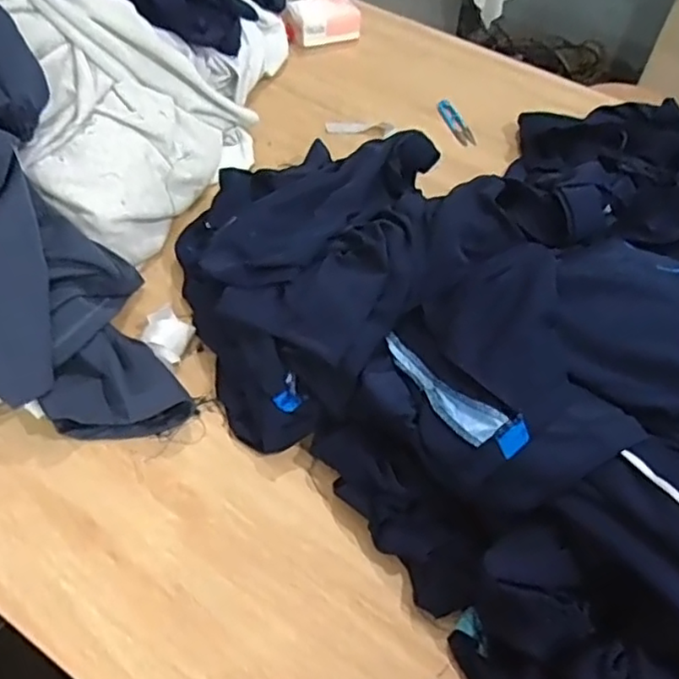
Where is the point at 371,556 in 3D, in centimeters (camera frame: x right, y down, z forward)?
(3.0, 20.6, 61.6)

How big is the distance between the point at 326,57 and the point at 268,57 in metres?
0.139

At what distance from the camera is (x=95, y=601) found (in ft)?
1.899

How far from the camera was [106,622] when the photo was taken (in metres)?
0.568

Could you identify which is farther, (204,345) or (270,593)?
(204,345)

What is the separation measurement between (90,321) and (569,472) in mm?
512

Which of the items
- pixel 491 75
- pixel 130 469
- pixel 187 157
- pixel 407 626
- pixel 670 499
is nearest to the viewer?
pixel 670 499

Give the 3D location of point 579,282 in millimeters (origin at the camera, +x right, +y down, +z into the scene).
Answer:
(240, -57, 637)

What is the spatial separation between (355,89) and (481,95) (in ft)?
0.735

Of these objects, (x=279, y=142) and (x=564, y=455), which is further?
(x=279, y=142)

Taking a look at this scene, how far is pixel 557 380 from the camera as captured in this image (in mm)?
597

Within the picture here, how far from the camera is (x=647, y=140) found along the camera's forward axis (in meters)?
0.989

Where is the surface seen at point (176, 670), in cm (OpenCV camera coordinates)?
(-13.5, 27.5, 54.7)

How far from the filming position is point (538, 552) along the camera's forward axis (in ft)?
1.768

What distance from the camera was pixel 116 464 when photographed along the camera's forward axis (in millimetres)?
662

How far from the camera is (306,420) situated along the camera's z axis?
673 mm

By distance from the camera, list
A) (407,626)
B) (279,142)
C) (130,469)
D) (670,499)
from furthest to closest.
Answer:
(279,142) → (130,469) → (407,626) → (670,499)

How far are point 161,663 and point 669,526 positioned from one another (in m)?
0.429

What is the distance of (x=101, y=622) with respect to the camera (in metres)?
0.568

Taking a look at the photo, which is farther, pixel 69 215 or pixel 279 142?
pixel 279 142

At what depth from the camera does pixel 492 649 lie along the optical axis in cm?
55.2

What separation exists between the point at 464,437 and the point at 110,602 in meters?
0.345

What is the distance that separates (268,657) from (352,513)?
5.81 inches
